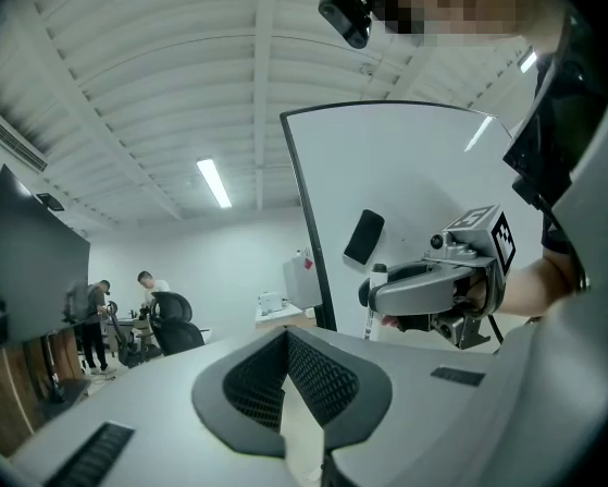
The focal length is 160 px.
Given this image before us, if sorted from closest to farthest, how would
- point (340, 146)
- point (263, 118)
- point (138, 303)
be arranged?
1. point (340, 146)
2. point (263, 118)
3. point (138, 303)

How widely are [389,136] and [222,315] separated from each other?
345.9cm

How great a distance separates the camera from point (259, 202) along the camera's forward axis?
3.23 meters

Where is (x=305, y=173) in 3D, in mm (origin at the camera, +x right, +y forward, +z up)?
(5, 403, 179)

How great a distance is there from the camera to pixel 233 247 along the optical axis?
3.17 meters

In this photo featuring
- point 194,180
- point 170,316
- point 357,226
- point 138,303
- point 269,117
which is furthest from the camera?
point 138,303

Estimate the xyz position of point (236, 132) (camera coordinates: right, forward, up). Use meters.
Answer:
(-0.798, 1.673, 1.366)

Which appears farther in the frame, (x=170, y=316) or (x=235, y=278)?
(x=235, y=278)

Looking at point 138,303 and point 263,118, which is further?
point 138,303

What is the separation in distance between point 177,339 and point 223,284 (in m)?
2.52

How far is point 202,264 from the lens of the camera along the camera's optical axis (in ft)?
9.59

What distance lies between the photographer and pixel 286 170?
2701mm

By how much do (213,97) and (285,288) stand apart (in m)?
3.21

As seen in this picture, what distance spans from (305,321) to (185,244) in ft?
9.34

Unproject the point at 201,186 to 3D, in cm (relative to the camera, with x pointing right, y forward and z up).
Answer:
(-178.3, 247.9, 100.6)

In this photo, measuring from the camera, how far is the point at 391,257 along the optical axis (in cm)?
35.5

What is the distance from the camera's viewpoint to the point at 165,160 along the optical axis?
166.2 cm

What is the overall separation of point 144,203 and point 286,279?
324.3cm

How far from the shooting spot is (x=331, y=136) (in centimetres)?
42.3

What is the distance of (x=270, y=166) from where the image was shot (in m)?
2.42

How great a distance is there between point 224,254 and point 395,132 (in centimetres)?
332.3

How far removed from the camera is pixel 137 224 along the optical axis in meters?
2.63
